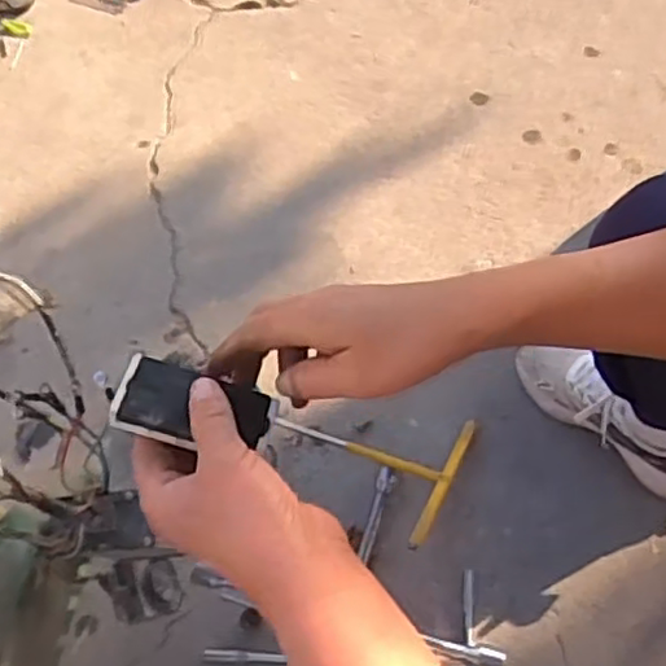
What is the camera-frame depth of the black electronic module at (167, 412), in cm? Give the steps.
Edges: (118, 387), (269, 431)
Real size parallel to the image plane ≈ 8.5 cm
Size in pixels = √((269 − 118)² + (431 − 387)²) = 157 px
Focal length ≈ 800 px
Distance from the camera = focal length × real size ÷ size in pixels = 800 × 8.5 ÷ 157 = 43.3 cm
